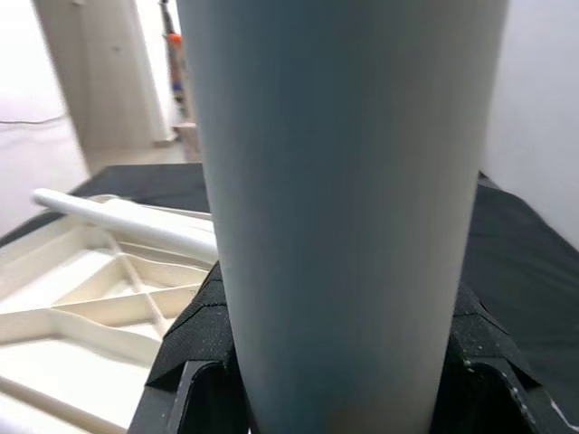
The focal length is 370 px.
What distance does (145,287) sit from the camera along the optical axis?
397 mm

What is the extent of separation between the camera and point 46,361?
0.317 meters

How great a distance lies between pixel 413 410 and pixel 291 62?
5.6 cm

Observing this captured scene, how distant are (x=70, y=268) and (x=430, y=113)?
20.00 inches

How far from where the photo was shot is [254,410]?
6.2 centimetres

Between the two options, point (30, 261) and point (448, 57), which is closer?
point (448, 57)

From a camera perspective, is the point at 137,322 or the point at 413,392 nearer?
the point at 413,392

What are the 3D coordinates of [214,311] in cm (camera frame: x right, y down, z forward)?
(-1.4, 1.9, 6.9)

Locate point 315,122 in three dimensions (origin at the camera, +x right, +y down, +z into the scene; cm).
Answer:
(0.3, -1.1, 4.5)

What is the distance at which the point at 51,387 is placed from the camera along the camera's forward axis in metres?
0.288

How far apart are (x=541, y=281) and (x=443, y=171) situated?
446mm

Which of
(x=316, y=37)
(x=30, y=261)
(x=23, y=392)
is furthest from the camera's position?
(x=30, y=261)

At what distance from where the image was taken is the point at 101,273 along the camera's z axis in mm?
411

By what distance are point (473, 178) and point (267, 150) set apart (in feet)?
0.103

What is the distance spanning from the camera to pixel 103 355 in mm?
318

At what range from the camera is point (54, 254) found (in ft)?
1.515

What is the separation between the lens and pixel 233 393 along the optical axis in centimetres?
6.1

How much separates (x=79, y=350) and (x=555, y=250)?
54.0cm

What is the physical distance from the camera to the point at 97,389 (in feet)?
0.948

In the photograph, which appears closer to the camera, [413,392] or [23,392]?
[413,392]

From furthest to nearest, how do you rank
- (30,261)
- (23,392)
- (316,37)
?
1. (30,261)
2. (23,392)
3. (316,37)

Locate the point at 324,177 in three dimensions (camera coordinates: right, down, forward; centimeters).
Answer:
(0.5, -0.5, 4.8)

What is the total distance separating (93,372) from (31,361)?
0.198ft
